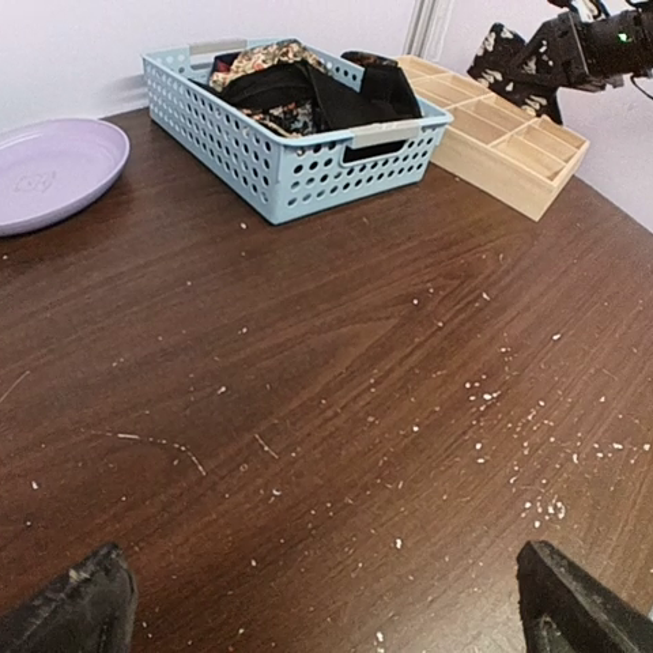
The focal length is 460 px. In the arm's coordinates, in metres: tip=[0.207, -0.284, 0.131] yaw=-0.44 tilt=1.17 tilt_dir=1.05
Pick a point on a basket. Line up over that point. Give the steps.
Basket: pixel (287, 177)
Going straight down, the gripper lands at: (278, 626)
Offset right in the image: about -0.016 m
Offset up in the image: about 0.288 m
Image right, in the arm's axes = (cos(yaw), sin(yaw)) = (cos(-0.44), sin(-0.44)) = (0.905, -0.426)
Image up, in the arm's axes = (-sin(yaw), cos(yaw)) = (0.426, 0.905)
Move = offset right * image right + offset up * image up = -0.016 * (0.905, -0.426) + 0.288 * (0.426, 0.905) = (0.108, 0.267) m
New position = tip + move = (0.207, -0.284) + (0.108, 0.267) = (0.315, -0.017) m
Length of the move = sqrt(0.108^2 + 0.267^2) = 0.288 m
Already lined up (within 0.02 m)? 0.288 >= 0.02, so no
